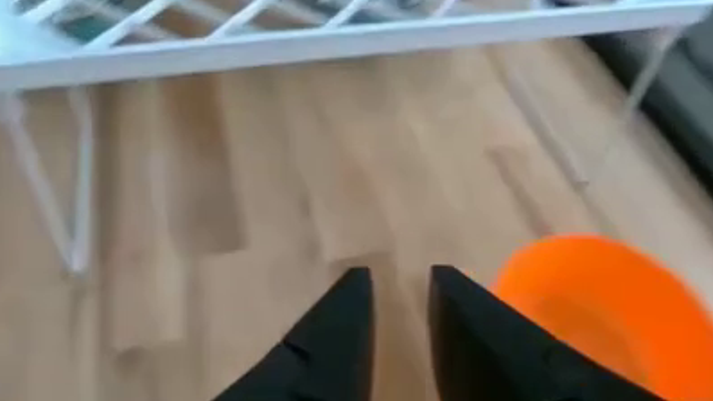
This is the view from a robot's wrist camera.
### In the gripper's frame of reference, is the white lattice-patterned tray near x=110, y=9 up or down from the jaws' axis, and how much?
It's 41 mm up.

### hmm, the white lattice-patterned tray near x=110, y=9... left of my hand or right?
Left, I think.

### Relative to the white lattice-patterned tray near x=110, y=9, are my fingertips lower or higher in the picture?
In the picture, the fingertips appear lower than the white lattice-patterned tray near x=110, y=9.

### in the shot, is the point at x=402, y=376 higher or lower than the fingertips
In the shot, the point at x=402, y=376 appears lower than the fingertips.

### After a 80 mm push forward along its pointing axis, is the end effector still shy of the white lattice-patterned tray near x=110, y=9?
Yes

